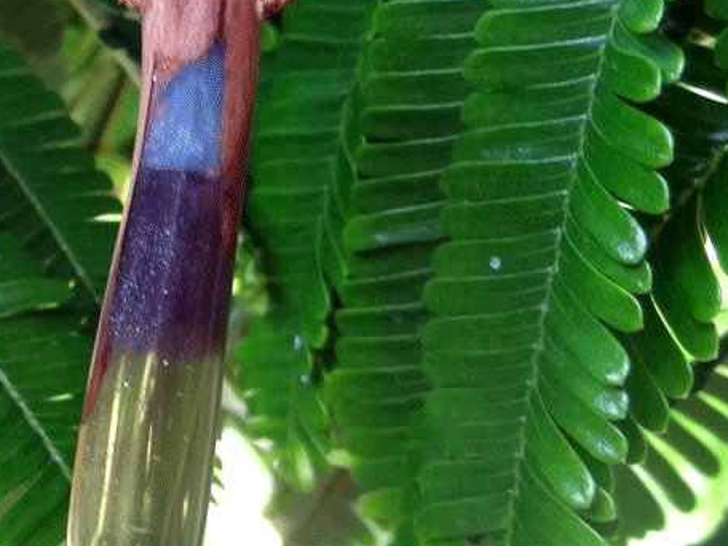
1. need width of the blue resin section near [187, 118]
0.5 cm.
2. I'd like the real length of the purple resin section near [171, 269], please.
1.4 cm.
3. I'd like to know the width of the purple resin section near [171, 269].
0.8 cm.
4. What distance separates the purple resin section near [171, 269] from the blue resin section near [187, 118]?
1.1 cm.
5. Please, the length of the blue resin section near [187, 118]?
1.0 cm.
